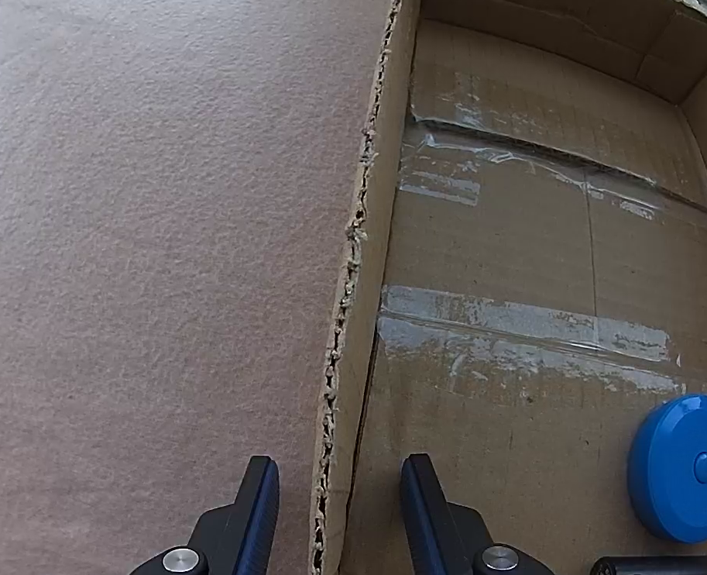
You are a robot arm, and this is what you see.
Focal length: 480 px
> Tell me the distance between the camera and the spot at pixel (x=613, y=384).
14.4 centimetres.
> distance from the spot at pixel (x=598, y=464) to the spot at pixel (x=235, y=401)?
11.7 centimetres.
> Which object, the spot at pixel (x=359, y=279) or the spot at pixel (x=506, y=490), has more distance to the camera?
The spot at pixel (x=506, y=490).
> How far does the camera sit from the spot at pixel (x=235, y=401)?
13.6 centimetres.
